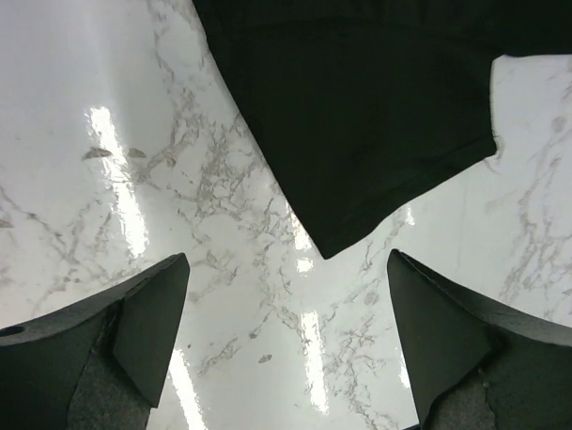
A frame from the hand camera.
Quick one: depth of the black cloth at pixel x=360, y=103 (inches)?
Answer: The range from the camera to the black cloth at pixel x=360, y=103 is 8.6 in.
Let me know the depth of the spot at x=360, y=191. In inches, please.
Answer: In this image, the depth of the spot at x=360, y=191 is roughly 9.5 in.
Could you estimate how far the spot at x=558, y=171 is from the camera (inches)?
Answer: The camera is separated from the spot at x=558, y=171 by 11.5 in.
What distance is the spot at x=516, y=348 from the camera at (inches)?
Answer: The camera is separated from the spot at x=516, y=348 by 2.5 in.
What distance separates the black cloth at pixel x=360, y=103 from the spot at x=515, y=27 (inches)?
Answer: The Euclidean distance from the black cloth at pixel x=360, y=103 to the spot at x=515, y=27 measures 4.4 in.
